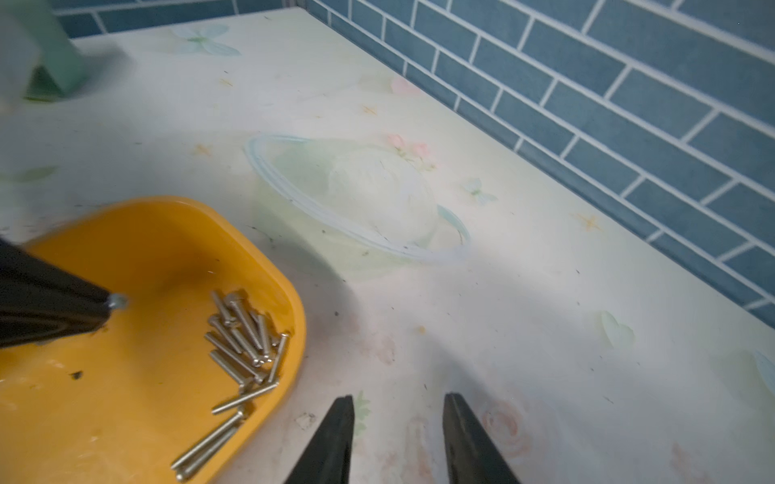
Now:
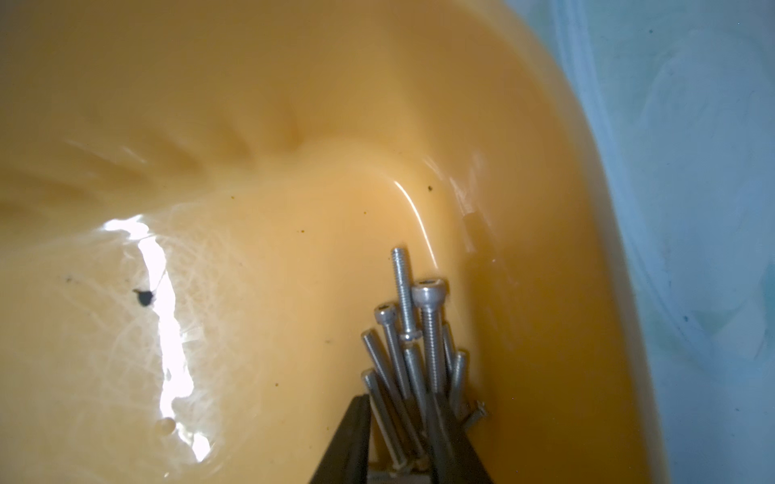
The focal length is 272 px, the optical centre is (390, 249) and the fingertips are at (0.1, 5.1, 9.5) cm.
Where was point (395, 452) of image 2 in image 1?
[239, 377]
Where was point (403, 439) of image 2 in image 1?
[241, 370]
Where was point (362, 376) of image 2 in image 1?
[209, 355]
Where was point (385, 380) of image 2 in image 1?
[223, 349]
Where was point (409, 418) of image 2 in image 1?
[243, 360]
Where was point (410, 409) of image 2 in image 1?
[243, 356]
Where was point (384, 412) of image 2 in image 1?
[225, 362]
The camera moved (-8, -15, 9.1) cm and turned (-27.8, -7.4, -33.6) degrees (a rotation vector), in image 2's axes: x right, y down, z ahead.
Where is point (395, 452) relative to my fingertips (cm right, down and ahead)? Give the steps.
Match in image 1: (239, 377)
Lens distortion: small
With the camera's turn undone = (239, 377) rotated by (27.8, 7.4, 33.6) degrees = (280, 156)
Shift in y = 156 − 452 = -296 px
Pixels from centre = 156 − 249 = -93 px
Depth = (focal length × move down − pixels from centre × move ahead) ÷ shift = (272 × (-15) − (-93) × 9.1) ÷ (-296) = (-4080 − (-846.3)) ÷ (-296) = -3233.7 ÷ (-296) = 10.9 cm
Right of the camera ≈ 0.2 cm
Down from the camera ≈ 7.6 cm
From the fingertips = (right, down, depth) − fingertips = (0.2, 7.6, 10.9) − (0.1, 5.1, 9.5) = (0.1, 2.5, 1.4) cm
Between the fingers? no
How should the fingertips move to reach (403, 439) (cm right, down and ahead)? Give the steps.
Match in image 1: (241, 370)
Lens distortion: small
With the camera's turn undone = (241, 370) rotated by (27.8, 7.4, 33.6) degrees = (283, 152)
Shift in y = 152 − 439 = -287 px
Pixels from centre = 152 − 249 = -97 px
Depth = (focal length × move down − pixels from centre × move ahead) ÷ shift = (272 × (-15) − (-97) × 9.1) ÷ (-287) = (-4080 − (-882.7)) ÷ (-287) = -3197.3 ÷ (-287) = 11.1 cm
Right of the camera ≈ 0.5 cm
Down from the camera ≈ 7.2 cm
From the fingertips = (right, down, depth) − fingertips = (0.5, 7.2, 11.1) − (0.1, 5.1, 9.5) = (0.4, 2.1, 1.6) cm
Between the fingers? no
